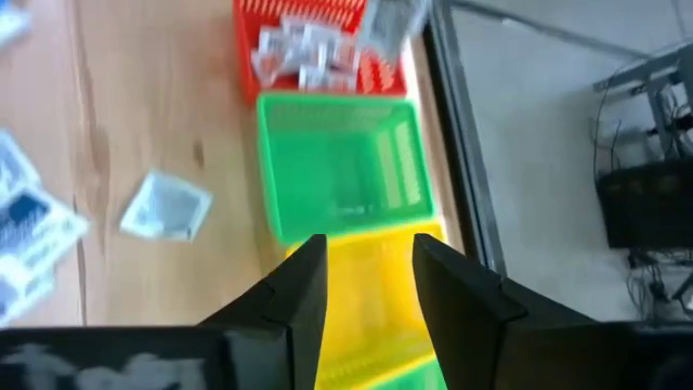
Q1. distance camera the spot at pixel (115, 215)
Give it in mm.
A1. about 248 mm

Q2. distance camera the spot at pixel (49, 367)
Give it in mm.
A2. about 36 mm

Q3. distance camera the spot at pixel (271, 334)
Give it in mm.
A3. about 49 mm

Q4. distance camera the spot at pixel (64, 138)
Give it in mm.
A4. about 241 mm

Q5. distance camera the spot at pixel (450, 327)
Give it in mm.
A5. about 84 mm

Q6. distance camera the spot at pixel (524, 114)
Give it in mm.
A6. about 2005 mm

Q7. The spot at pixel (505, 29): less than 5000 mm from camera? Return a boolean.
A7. true

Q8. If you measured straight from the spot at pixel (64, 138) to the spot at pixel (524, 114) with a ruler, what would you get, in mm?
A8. about 2183 mm

